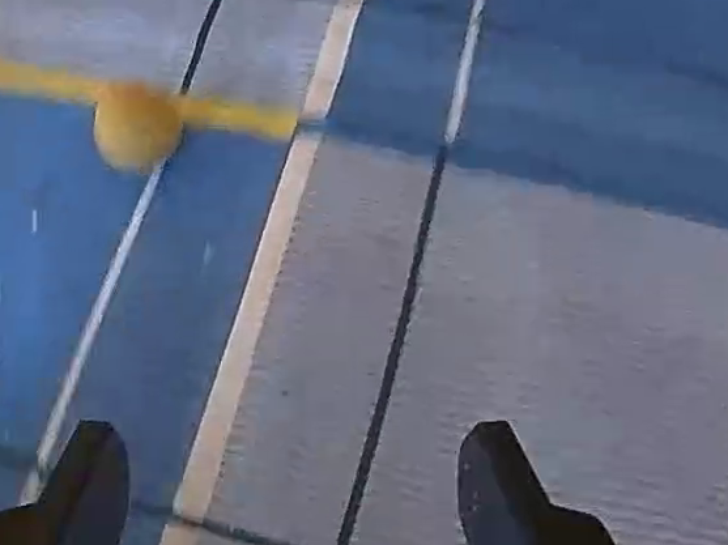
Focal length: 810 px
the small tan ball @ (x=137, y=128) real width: 0.024 m
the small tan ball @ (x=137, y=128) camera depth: 0.215 m
